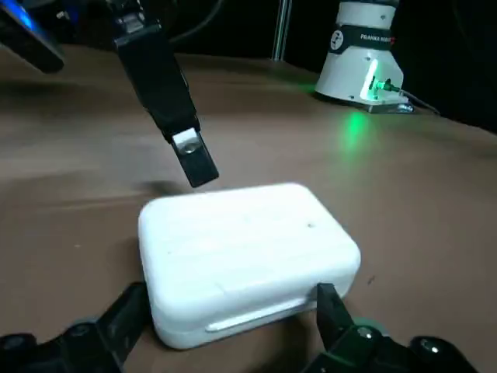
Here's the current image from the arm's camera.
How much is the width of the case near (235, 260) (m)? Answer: 0.071 m
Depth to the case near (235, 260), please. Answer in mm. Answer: Its depth is about 134 mm.
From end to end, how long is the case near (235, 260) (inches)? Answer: My estimate is 3.9 in.
